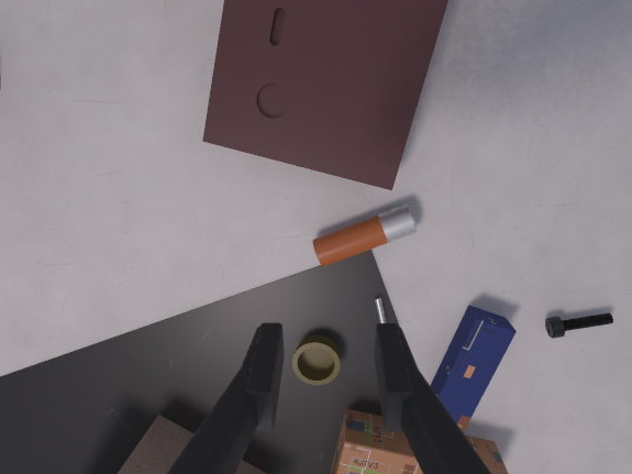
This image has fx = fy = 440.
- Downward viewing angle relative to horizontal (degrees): 75
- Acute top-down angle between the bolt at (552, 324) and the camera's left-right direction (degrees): 13
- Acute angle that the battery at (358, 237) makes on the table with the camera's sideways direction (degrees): 22
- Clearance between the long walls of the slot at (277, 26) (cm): 0.6
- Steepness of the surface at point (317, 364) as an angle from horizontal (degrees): 2
